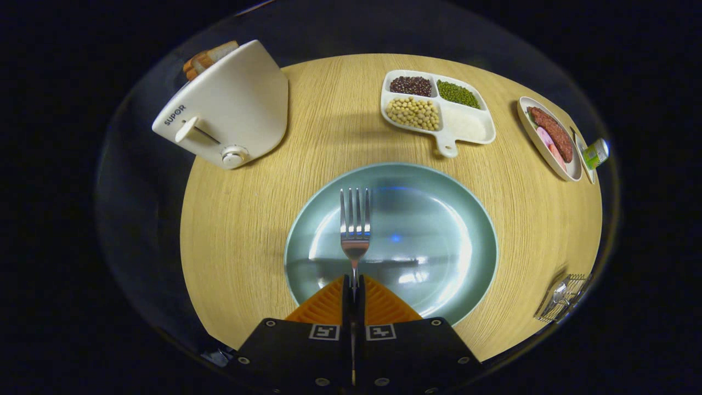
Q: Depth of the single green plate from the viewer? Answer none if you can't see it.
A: 154 mm
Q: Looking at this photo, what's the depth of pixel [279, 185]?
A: 210 mm
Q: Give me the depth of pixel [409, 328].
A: 60 mm
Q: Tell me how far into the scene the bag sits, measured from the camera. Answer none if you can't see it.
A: none
